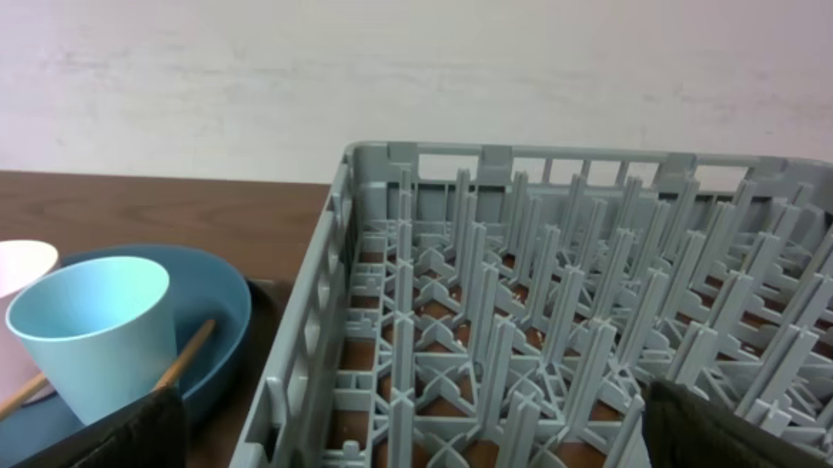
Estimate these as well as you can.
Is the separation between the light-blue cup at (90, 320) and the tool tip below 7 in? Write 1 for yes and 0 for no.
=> 0
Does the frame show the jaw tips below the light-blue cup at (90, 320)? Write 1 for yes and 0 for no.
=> 1
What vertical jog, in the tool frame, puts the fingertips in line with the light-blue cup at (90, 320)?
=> 3.2 in down
